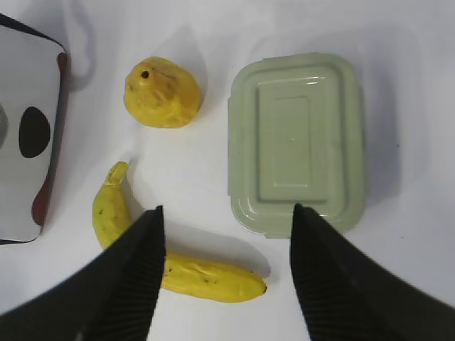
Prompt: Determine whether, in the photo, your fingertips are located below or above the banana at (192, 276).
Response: Above

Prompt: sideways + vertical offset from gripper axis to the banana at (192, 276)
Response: Left by 2.8 centimeters; down by 15.7 centimeters

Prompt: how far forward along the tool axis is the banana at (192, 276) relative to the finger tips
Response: 14.6 centimeters

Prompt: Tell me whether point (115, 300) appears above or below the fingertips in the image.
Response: Below

